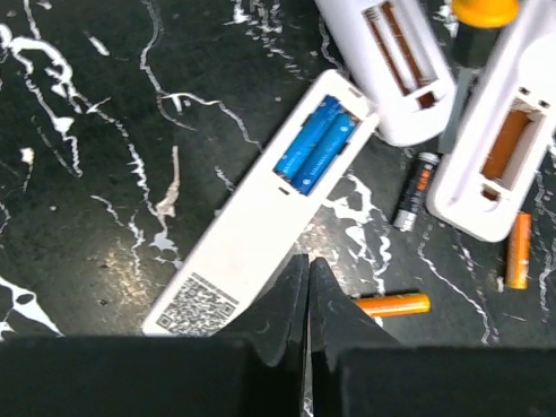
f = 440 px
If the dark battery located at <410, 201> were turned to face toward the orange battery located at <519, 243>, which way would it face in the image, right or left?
right

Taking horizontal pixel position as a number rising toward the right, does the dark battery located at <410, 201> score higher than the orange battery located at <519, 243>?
no

